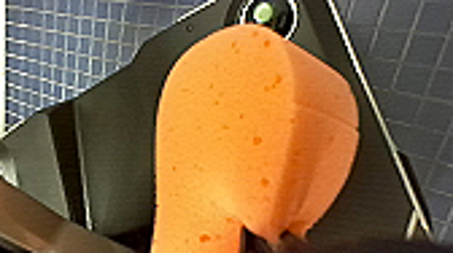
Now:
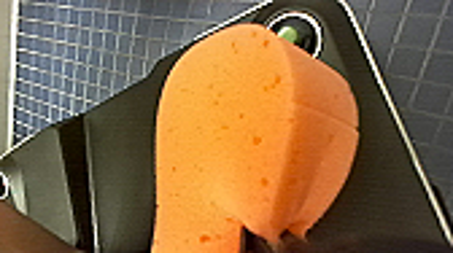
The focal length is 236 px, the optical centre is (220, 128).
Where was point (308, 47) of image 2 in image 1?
[284, 25]
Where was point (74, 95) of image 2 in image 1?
[64, 85]
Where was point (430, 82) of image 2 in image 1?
[411, 63]
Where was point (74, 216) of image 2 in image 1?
[65, 197]
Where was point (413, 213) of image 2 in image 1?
[382, 179]
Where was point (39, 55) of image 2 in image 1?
[27, 45]
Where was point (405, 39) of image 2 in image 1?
[389, 21]
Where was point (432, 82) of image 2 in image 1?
[413, 63]
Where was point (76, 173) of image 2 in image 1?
[67, 158]
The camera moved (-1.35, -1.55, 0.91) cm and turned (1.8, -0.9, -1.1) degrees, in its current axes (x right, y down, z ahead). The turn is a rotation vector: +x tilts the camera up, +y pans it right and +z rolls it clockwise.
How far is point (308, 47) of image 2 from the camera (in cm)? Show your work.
In image 1: (284, 25)
Lens distortion: small
Without the rotation = (284, 25) rotated by (-1.8, 0.9, 1.1) degrees = (289, 35)
Parallax in x = 289 - 308 = -19 px
Pixels from centre = 289 - 220 = 69 px
Depth = (focal length * move right - pixels from centre * move ahead) / parallax = (236 * (-1.35) - 69 * 0.91) / (-19) = (-318.6 - 62.79) / (-19) = -381.39 / (-19) = 20.1 cm
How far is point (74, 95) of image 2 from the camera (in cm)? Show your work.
In image 1: (64, 85)
Lens distortion: small
Without the rotation = (64, 85) rotated by (-1.8, 0.9, 1.1) degrees = (71, 90)
Parallax in y = 90 - 95 = -5 px, too small to triangulate
Estimated depth: about 73.0 cm
